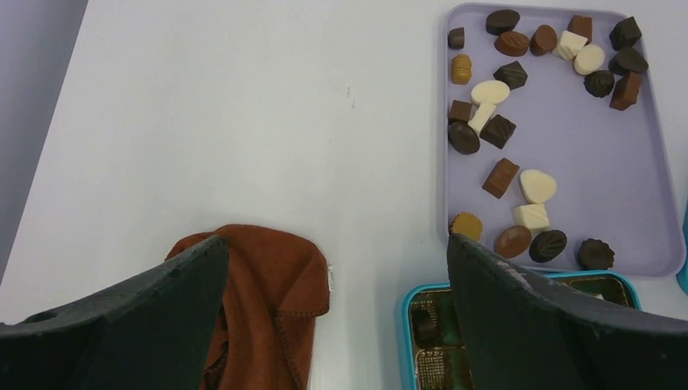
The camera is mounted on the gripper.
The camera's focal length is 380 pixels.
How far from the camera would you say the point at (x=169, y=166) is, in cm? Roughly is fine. That's 39 centimeters.
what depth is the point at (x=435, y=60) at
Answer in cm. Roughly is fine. Its depth is about 43 centimeters.
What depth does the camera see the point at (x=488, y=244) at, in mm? The camera is 357 millimeters from the point at (x=488, y=244).
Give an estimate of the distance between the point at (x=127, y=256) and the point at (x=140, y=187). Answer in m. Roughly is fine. Just about 0.07 meters.
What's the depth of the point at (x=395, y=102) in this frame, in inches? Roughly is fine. 16 inches, roughly.
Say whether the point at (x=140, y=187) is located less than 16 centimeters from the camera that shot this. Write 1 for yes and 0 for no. 0
